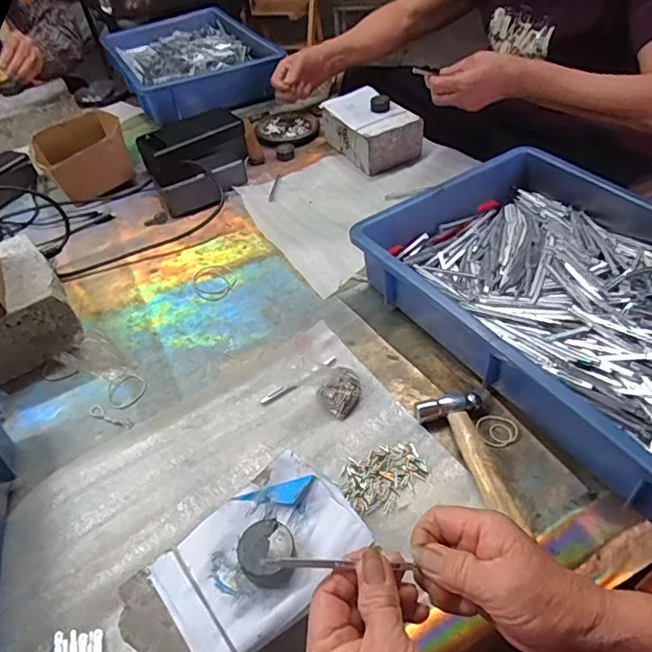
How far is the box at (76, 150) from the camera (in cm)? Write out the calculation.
Endpoints: (34, 162), (121, 126)
True size ~ 15.2 cm
Size in pixels = sqrt((121 - 34)**2 + (162 - 126)**2) = 94 px
Focal length ~ 510 px
Distance from the camera = focal length * true size / size in pixels = 510 * 15.2 / 94 = 82.5 cm
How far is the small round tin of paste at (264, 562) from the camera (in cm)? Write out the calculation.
Endpoints: (265, 518), (265, 588)
True size ~ 4.8 cm
Size in pixels = 588 - 518 = 70 px
Distance from the camera = focal length * true size / size in pixels = 510 * 4.8 / 70 = 35.0 cm
